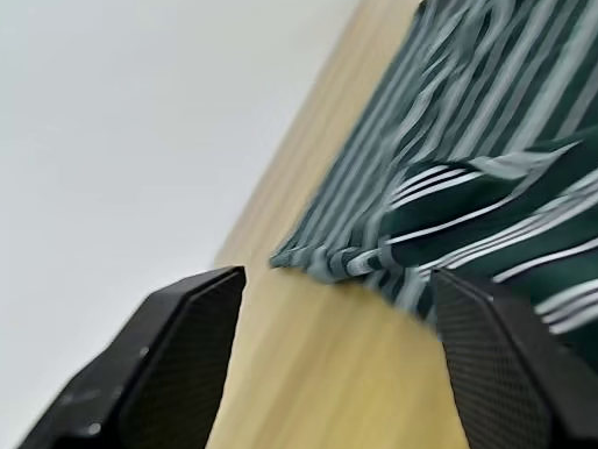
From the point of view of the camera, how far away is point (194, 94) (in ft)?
2.137

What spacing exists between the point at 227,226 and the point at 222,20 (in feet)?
1.229

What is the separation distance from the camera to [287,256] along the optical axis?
1.178 ft

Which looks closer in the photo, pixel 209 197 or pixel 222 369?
pixel 222 369

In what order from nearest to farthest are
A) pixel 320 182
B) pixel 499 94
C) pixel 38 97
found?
pixel 499 94
pixel 320 182
pixel 38 97

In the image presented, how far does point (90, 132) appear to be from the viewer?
1.967 ft

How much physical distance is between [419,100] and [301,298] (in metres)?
0.192

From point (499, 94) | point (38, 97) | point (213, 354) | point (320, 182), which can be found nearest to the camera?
point (213, 354)

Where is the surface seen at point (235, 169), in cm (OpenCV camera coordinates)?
(-11.7, -10.4, 67.5)

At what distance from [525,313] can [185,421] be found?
68mm

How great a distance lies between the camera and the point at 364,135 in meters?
0.359

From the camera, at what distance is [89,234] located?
1.962 ft

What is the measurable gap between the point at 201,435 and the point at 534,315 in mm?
71

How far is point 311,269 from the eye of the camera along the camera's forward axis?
294mm

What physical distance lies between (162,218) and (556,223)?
2.011 ft

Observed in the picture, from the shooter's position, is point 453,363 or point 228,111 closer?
point 453,363

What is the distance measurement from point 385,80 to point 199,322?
1.251ft

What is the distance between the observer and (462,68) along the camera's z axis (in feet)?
0.820

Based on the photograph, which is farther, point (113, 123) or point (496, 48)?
point (113, 123)

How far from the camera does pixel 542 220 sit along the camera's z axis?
115 millimetres

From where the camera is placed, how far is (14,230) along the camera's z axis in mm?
566

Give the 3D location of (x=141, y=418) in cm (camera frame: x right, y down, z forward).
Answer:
(-2.4, 3.0, 5.6)

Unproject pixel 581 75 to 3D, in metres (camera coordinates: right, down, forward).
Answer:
(0.125, -0.067, 0.147)
